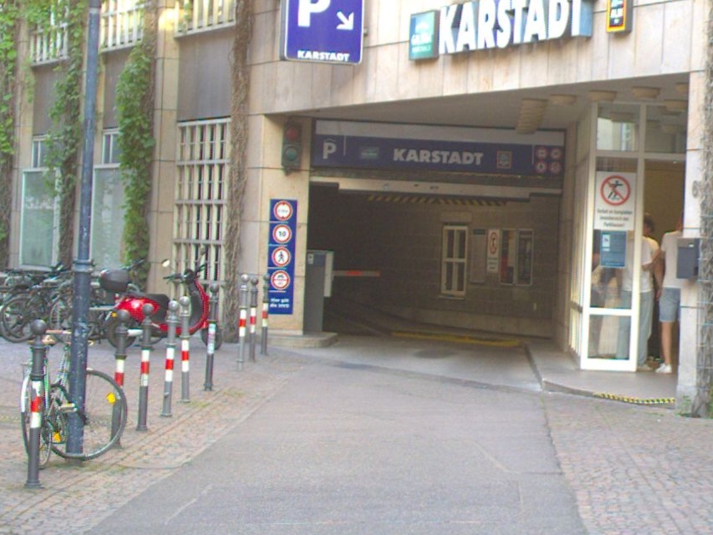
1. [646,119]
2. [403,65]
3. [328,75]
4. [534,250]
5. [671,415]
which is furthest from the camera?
[534,250]

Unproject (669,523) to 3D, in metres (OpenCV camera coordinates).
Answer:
(1.76, 1.43, 16.38)

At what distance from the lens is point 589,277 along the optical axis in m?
40.9

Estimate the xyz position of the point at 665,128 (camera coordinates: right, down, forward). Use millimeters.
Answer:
(3548, -1586, 33454)

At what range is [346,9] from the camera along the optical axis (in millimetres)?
36659

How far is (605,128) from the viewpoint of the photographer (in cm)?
3855

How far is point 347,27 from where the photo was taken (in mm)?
36685

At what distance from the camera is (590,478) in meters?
19.5

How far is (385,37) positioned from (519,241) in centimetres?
1009

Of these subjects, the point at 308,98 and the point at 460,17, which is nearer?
the point at 460,17

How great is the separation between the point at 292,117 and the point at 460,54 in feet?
22.4

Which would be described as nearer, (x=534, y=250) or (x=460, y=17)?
(x=460, y=17)

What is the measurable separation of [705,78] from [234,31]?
16874mm

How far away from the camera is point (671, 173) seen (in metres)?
33.5

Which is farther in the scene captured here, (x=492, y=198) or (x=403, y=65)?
(x=492, y=198)

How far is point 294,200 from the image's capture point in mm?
41230

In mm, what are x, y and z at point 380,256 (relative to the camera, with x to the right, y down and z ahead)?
(445, -204, 52710)

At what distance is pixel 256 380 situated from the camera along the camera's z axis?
31.9 m

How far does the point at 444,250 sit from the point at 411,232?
1778mm

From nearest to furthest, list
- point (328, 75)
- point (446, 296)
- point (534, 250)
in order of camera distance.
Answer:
point (328, 75)
point (534, 250)
point (446, 296)

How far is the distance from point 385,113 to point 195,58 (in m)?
7.05

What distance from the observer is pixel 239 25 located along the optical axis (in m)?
44.5

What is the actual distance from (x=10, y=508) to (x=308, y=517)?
1.71 metres
